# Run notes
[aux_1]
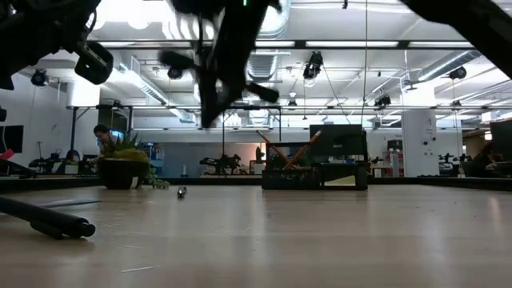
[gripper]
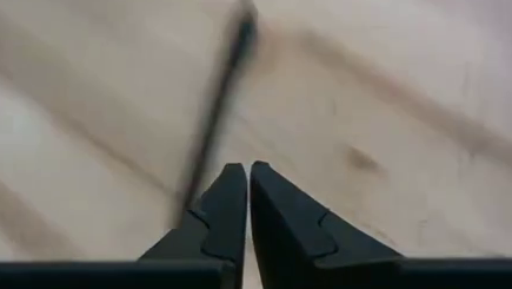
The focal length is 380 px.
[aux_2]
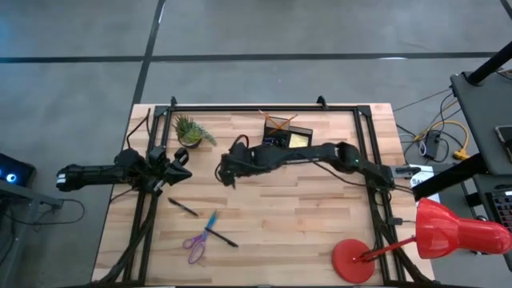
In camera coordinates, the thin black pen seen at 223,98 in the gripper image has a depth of 8.6 in.
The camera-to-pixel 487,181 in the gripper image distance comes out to 8.2 in.
